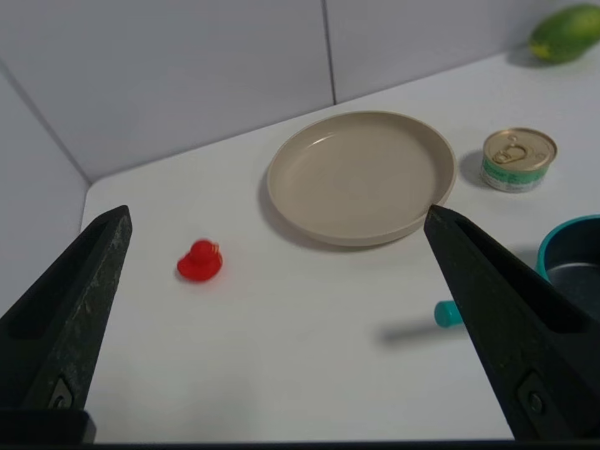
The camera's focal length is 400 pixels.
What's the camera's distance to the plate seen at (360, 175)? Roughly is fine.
49cm
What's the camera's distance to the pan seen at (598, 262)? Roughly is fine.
35cm
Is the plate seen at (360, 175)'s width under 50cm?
Yes
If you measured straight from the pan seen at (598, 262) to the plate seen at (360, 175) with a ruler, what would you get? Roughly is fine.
24cm
